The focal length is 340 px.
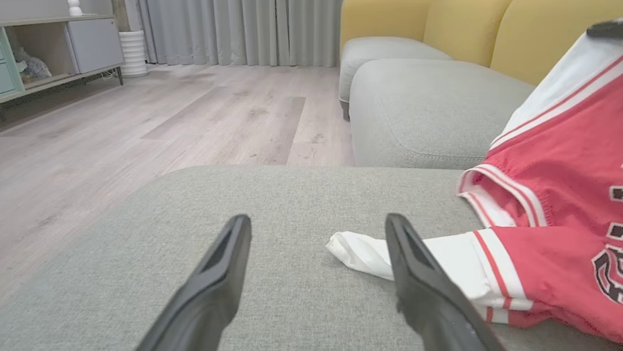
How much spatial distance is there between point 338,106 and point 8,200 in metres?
1.668

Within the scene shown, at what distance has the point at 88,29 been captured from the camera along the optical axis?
226.6 centimetres

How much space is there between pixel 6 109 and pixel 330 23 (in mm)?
2717

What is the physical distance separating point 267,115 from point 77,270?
1723 millimetres

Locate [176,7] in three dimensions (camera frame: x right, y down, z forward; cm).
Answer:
(-133.3, -165.0, 343.9)

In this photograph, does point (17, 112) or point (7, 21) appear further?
point (17, 112)

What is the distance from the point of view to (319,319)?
21.1 cm

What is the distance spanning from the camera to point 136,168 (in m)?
1.308

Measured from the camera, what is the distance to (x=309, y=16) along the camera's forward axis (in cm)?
342.9

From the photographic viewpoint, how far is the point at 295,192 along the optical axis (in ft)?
1.224

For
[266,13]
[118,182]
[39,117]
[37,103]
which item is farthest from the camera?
[266,13]

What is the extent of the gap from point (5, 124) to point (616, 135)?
2.465 metres

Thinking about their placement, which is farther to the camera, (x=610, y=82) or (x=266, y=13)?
(x=266, y=13)

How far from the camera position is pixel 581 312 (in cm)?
17.2

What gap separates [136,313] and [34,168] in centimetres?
145.1

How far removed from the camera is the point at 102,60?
2.412 meters

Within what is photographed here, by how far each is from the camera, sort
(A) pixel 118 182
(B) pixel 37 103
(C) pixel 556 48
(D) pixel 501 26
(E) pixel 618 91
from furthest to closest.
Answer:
(B) pixel 37 103 → (D) pixel 501 26 → (A) pixel 118 182 → (C) pixel 556 48 → (E) pixel 618 91

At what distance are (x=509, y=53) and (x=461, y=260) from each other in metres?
1.429

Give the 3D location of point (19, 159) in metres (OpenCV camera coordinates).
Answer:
(-1.217, -0.069, 1.393)

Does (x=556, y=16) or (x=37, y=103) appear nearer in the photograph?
(x=556, y=16)

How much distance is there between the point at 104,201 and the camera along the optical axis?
1077mm

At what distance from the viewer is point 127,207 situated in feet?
1.231

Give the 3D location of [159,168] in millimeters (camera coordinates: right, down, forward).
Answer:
(-584, -27, 1311)
